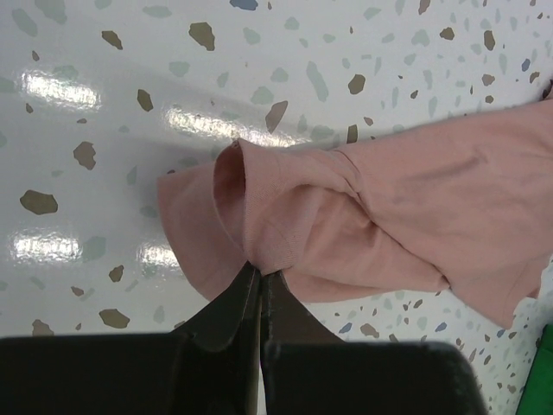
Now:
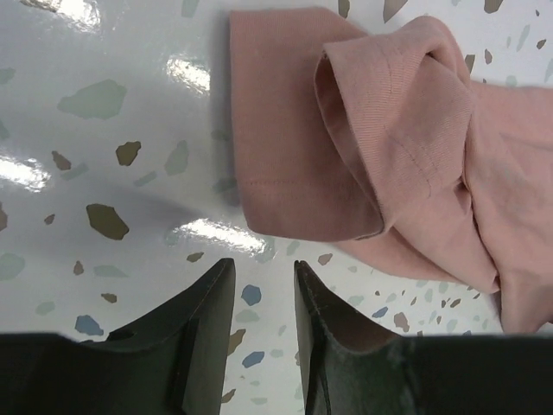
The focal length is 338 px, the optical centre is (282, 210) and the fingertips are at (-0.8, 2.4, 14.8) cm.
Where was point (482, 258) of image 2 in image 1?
[417, 267]
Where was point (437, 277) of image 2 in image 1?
[384, 290]
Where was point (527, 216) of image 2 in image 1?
[444, 228]
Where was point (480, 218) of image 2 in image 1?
[400, 240]
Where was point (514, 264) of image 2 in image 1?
[450, 263]
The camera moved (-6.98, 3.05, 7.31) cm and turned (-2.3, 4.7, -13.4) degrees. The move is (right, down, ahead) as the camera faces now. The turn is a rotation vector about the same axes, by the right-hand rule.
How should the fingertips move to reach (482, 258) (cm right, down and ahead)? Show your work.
Match in image 1: (417, 267)
Lens distortion: small
Corrected for the turn = (417, 267) rotated by (2.3, -4.7, 13.4) degrees = (371, 277)
Disparity in x = 371 - 482 = -111 px
Pixels from centre = 371 - 282 = 89 px
Depth = (focal length × move right - pixels from centre × move ahead) / disparity = (338 × (-6.98) - 89 × 7.31) / (-111) = (-2359.24 - 650.59) / (-111) = -3009.83 / (-111) = 27.1 cm
Right of the camera ≈ 16.3 cm
Down from the camera ≈ 3.9 cm
From the fingertips = (right, down, depth) - fingertips = (16.3, 3.9, 27.1) - (-0.8, 2.4, 14.8) = (17.1, 1.5, 12.3) cm
Would the fingertips close on that exact spot? no
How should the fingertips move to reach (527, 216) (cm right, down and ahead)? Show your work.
Match in image 1: (444, 228)
Lens distortion: small
Corrected for the turn = (444, 228) rotated by (2.3, -4.7, 13.4) degrees = (404, 247)
Disparity in x = 404 - 527 = -123 px
Pixels from centre = 404 - 282 = 122 px
Depth = (focal length × move right - pixels from centre × move ahead) / disparity = (338 × (-6.98) - 122 × 7.31) / (-123) = (-2359.24 - 891.82) / (-123) = -3251.06 / (-123) = 26.4 cm
Right of the camera ≈ 19.5 cm
Down from the camera ≈ 0.5 cm
From the fingertips = (right, down, depth) - fingertips = (19.5, 0.5, 26.4) - (-0.8, 2.4, 14.8) = (20.3, -1.9, 11.6) cm
Would the fingertips close on that exact spot? no
